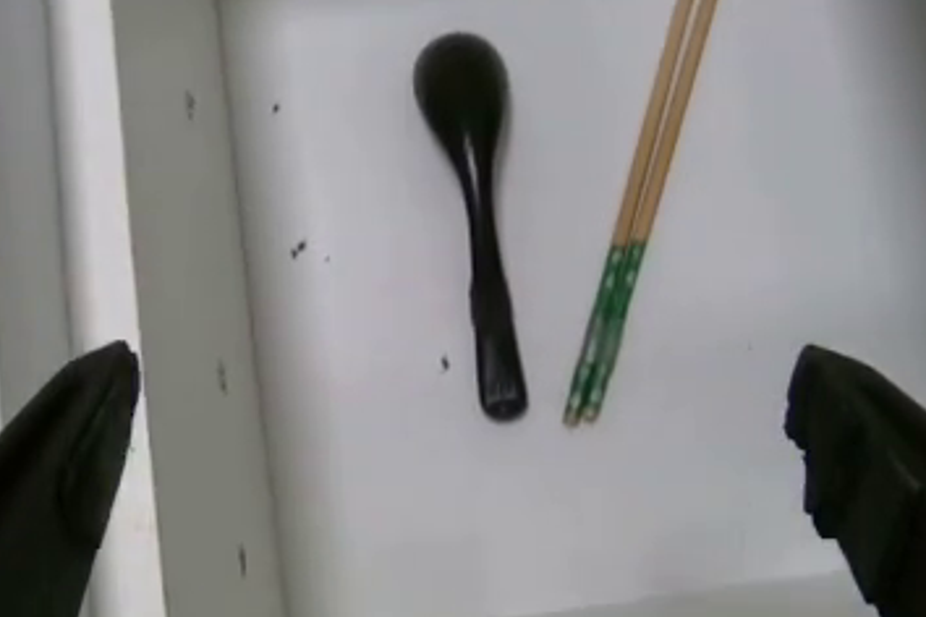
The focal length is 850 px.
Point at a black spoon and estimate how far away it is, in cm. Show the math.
Location: (461, 69)
Edge pixels: (458, 34), (482, 410)
Size in the image = sqrt((482 - 458)^2 + (410 - 34)^2) = 377 px
Real size: about 15.7 cm
Depth = focal length * real size / size in the image = 850 * 15.7 / 377 = 35.4 cm
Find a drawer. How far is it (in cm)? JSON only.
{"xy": [422, 592], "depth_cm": 33.9}
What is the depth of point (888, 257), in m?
0.341
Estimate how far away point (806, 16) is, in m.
0.358
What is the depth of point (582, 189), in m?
0.356
